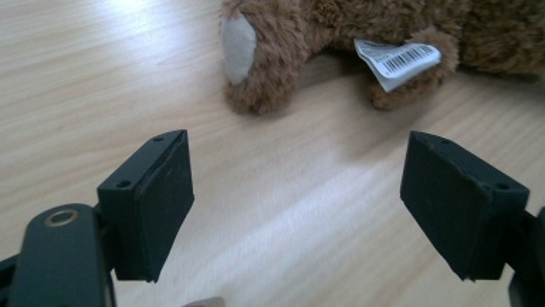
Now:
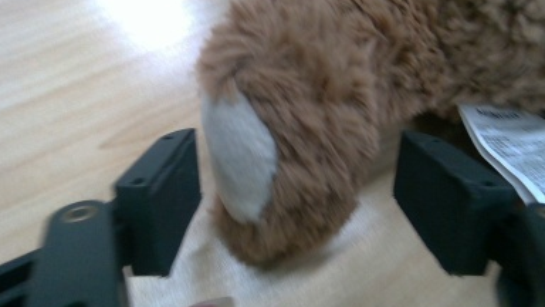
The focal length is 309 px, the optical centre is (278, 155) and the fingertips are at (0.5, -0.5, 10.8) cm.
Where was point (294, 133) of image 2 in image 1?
[263, 27]
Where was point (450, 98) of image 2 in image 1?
[347, 32]
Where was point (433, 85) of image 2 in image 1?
[335, 23]
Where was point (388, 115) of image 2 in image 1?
[313, 37]
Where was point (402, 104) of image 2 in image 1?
[320, 32]
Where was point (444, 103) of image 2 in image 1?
[344, 35]
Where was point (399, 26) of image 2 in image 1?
out of view
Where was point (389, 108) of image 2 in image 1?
[313, 34]
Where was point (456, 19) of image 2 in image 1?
out of view
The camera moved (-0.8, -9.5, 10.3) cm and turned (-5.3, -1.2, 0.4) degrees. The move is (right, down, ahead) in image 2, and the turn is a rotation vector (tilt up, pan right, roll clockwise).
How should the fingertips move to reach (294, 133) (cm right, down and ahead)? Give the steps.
Same point in image 1: (263, 27)
Lens distortion: small
With the camera's turn undone = (263, 27) rotated by (5.3, 1.2, -0.4) degrees = (268, -8)
Disparity in y = -8 - 133 = -141 px
Pixels from centre = -8 - 155 = -163 px
Depth = (focal length * move down - pixels from centre * move ahead) / disparity = (309 * (-9.5) - (-163) * 10.3) / (-141) = (-2935.5 - (-1678.9)) / (-141) = -1256.6 / (-141) = 8.9 cm
Right of the camera = (x - centre x) * depth / focal length = (294 - 278) * 8.9 / 309 = 0.5 cm
Down from the camera = (y - centre y) * depth / focal length = (133 - 155) * 8.9 / 309 = -0.6 cm
From the fingertips = (right, down, depth) - fingertips = (0.5, -0.6, 8.9) - (0.5, -0.5, 10.8) = (0.0, -0.1, -1.9) cm
Is that point where the fingertips would close? yes
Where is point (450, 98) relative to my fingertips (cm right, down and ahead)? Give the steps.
Same point in image 1: (347, 32)
Lens distortion: small
With the camera's turn undone = (347, 32) rotated by (5.3, 1.2, -0.4) degrees = (356, -4)
Disparity in y = -4 - 98 = -102 px
Pixels from centre = -4 - 155 = -159 px
Depth = (focal length * move down - pixels from centre * move ahead) / disparity = (309 * (-9.5) - (-159) * 10.3) / (-102) = (-2935.5 - (-1637.7)) / (-102) = -1297.8 / (-102) = 12.7 cm
Right of the camera = (x - centre x) * depth / focal length = (450 - 278) * 12.7 / 309 = 7.1 cm
Down from the camera = (y - centre y) * depth / focal length = (98 - 155) * 12.7 / 309 = -2.3 cm
From the fingertips = (right, down, depth) - fingertips = (7.1, -2.3, 12.7) - (0.5, -0.5, 10.8) = (6.6, -1.8, 1.9) cm
Is that point where the fingertips would close? no
